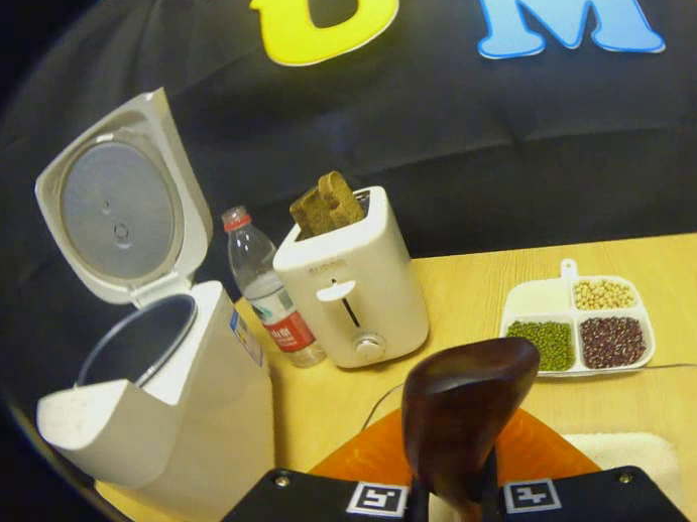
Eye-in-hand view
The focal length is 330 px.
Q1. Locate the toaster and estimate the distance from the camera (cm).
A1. [355, 290], 30.2cm

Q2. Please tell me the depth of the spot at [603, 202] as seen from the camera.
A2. 40.2cm.

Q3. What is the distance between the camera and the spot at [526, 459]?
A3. 7.2cm.

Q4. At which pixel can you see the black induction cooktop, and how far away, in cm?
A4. I can't spot any black induction cooktop.

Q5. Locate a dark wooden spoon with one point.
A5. [464, 397]

